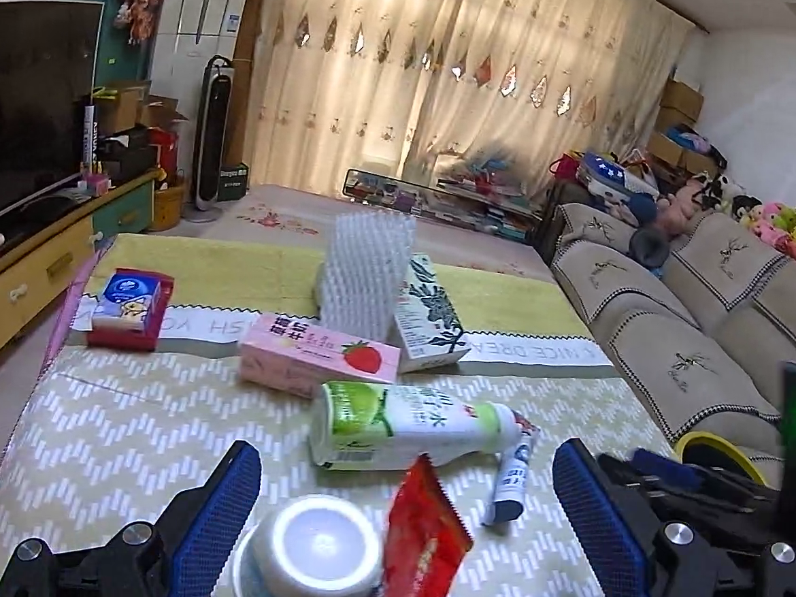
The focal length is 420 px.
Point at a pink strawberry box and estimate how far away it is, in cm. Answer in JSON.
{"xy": [318, 357], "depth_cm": 31.3}
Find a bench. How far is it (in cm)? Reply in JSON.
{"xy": [134, 436], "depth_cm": 24.9}
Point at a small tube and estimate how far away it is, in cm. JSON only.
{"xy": [511, 483], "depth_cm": 26.9}
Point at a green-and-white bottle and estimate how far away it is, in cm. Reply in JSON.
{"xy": [406, 429], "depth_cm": 26.2}
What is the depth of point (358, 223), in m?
0.398
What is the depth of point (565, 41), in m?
2.110
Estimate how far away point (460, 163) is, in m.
2.712
